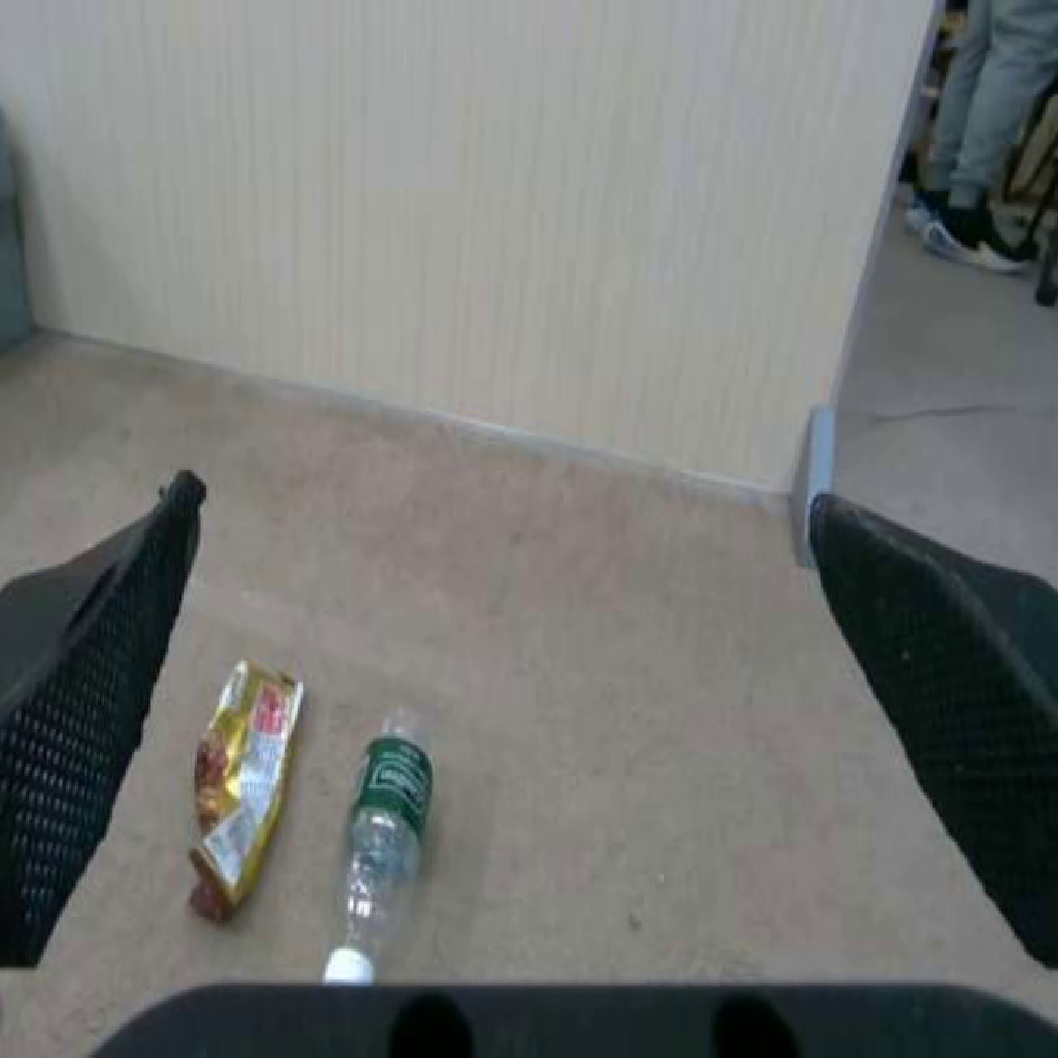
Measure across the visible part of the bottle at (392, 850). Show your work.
Real span ≈ 5.3 cm
Opposite edges: (346, 843), (419, 855)
Apparent span = √((419 - 346)² + (855 - 843)²) = 74 px
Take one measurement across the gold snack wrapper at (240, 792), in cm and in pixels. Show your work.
Real span ≈ 7.1 cm
Opposite edges: (194, 783), (282, 800)
Apparent span = √((282 - 194)² + (800 - 783)²) = 90 px
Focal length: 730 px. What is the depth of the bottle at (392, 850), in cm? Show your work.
Depth = focal length · real span / apparent span = 730 · 5.3 / 74 = 52.3 cm
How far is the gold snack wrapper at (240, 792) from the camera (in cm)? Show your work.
Depth = focal length · real span / apparent span = 730 · 7.1 / 90 = 57.6 cm
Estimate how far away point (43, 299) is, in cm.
119.6
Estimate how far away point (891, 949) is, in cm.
54.5
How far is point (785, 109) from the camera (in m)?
0.883
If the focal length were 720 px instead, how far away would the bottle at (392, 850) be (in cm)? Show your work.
Depth = focal length · real span / apparent span = 720 · 5.3 / 74 = 51.6 cm
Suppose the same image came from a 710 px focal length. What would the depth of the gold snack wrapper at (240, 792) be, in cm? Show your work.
Depth = focal length · real span / apparent span = 710 · 7.1 / 90 = 56.0 cm
